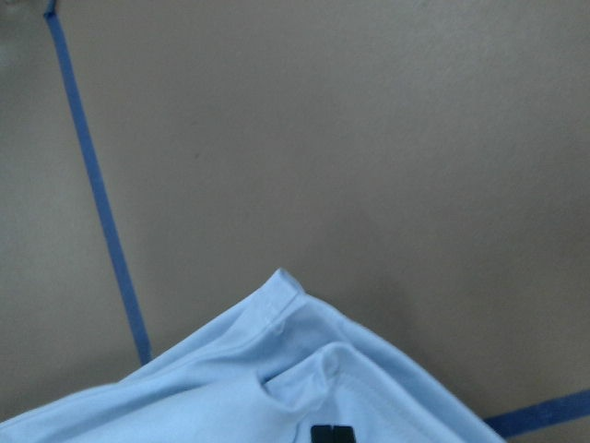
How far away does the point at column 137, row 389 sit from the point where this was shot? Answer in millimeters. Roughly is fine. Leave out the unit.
211

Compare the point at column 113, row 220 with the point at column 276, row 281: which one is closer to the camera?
point at column 276, row 281

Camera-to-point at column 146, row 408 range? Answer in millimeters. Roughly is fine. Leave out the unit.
206

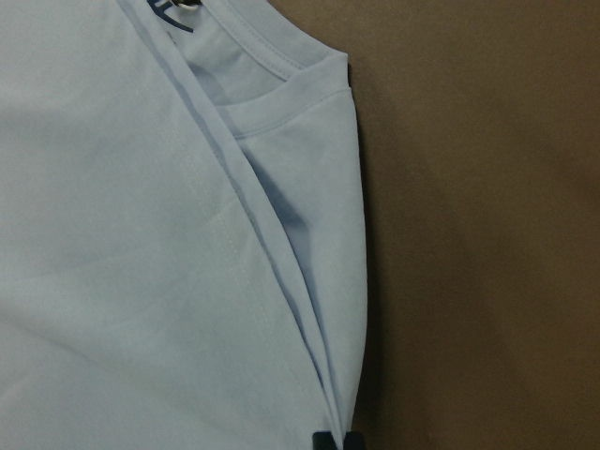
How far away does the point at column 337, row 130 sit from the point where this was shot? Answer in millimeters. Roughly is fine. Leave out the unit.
200

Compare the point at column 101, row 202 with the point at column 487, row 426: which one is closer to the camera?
point at column 487, row 426

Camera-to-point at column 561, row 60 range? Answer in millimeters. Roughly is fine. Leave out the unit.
177

